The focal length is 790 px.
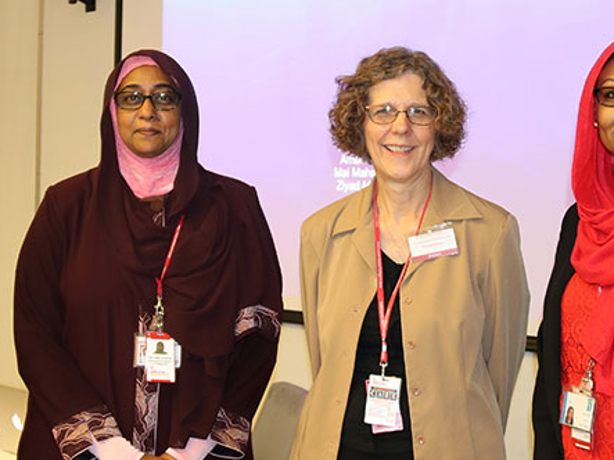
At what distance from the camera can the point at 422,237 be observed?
210 centimetres

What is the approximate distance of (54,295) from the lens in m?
2.18

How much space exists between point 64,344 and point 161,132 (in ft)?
2.17

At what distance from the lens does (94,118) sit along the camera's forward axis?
461 cm

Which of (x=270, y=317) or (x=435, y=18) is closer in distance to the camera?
(x=270, y=317)

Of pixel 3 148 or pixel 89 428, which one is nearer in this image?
pixel 89 428

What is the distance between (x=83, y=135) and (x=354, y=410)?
313cm

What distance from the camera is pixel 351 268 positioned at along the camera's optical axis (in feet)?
7.09

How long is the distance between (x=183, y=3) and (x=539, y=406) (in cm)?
303

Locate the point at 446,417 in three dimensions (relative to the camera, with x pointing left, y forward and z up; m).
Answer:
(-0.35, 2.01, -0.47)

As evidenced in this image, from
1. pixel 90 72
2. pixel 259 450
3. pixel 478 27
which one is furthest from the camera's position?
pixel 90 72

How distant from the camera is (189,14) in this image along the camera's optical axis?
4.20 metres

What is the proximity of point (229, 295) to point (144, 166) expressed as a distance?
445 mm

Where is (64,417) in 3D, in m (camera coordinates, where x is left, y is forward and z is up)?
(0.64, 2.06, -0.50)

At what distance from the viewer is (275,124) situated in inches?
154

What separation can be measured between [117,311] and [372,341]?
69cm

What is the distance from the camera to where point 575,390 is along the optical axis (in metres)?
1.89

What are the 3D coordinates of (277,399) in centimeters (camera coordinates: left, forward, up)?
(10, 274, -59)

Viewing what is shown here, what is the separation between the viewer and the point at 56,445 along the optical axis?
215cm

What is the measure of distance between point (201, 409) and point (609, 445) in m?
1.00

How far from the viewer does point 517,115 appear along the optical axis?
3276 mm

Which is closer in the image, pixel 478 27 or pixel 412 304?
pixel 412 304

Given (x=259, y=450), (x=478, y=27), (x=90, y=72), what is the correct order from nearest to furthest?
(x=259, y=450) → (x=478, y=27) → (x=90, y=72)
